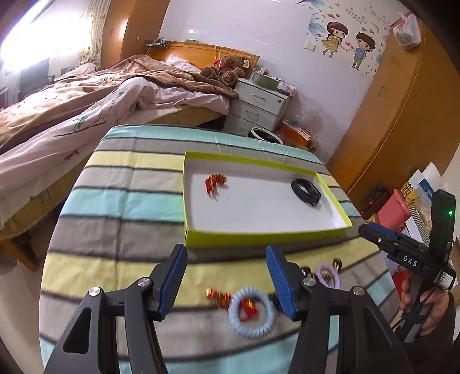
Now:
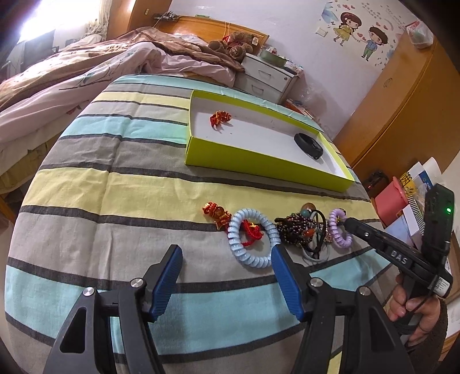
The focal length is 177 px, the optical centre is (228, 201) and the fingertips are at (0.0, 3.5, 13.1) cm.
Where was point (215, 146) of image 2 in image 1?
[211, 236]
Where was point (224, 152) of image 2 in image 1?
[221, 238]
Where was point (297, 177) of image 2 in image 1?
[294, 239]
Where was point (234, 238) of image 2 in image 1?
[234, 317]
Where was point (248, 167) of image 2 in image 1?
[245, 244]
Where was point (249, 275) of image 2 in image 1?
[248, 342]
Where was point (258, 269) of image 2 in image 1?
[257, 337]
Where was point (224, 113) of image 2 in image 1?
[218, 176]
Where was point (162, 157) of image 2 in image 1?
[163, 241]
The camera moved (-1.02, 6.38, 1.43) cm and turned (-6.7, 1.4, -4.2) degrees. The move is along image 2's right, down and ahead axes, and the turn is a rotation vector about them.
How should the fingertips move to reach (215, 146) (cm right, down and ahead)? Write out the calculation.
In image 1: (211, 236)
Lens distortion: small
With the camera's turn undone = (211, 236) rotated by (6.7, -1.4, 4.2) degrees = (205, 213)
Shift in y = 213 - 146 = 67 px
Pixels from centre = 213 - 201 = 12 px
Depth = (focal length * move down - pixels from centre * move ahead) / shift = (177 * 6.38 - 12 * 1.43) / 67 = (1129.26 - 17.16) / 67 = 1112.1 / 67 = 16.6 cm
Right of the camera: about -1.3 cm
Down from the camera: about -5.3 cm
From the fingertips = (right, down, depth) - fingertips = (-1.3, -5.3, 16.6) - (0.0, 3.5, 13.1) = (-1.3, -8.8, 3.5) cm
Between the fingers? no
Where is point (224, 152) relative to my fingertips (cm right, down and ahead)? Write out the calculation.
In image 1: (221, 238)
Lens distortion: small
With the camera's turn undone = (221, 238) rotated by (6.7, -1.4, 4.2) degrees = (215, 216)
Shift in y = 216 - 152 = 64 px
Pixels from centre = 216 - 201 = 15 px
Depth = (focal length * move down - pixels from centre * move ahead) / shift = (177 * 6.38 - 15 * 1.43) / 64 = (1129.26 - 21.45) / 64 = 1107.81 / 64 = 17.3 cm
Right of the camera = (x - centre x) * depth / focal length = (224 - 228) * 17.3 / 177 = -0.4 cm
Down from the camera = (y - centre y) * depth / focal length = (152 - 201) * 17.3 / 177 = -4.8 cm
From the fingertips = (right, down, depth) - fingertips = (-0.4, -4.8, 17.3) - (0.0, 3.5, 13.1) = (-0.4, -8.3, 4.2) cm
Between the fingers? no
